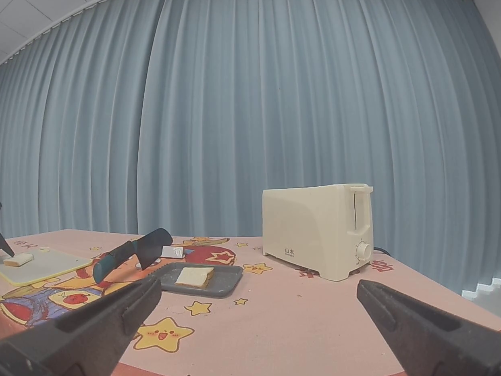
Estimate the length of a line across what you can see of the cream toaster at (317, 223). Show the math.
Actual size ≈ 15.0 cm
Endpoints: (317, 186), (318, 272)
Apparent size = √((318 - 317)² + (272 - 186)²) = 86 px
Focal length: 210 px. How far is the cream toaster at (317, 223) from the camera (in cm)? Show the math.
Depth = focal length · actual size / apparent size = 210 · 15.0 / 86 = 36.6 cm
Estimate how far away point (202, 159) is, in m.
1.23
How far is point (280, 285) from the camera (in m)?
0.32
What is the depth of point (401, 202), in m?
1.15
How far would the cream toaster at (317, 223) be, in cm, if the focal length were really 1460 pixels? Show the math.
Depth = focal length · actual size / apparent size = 1460 · 15.0 / 86 = 254.7 cm
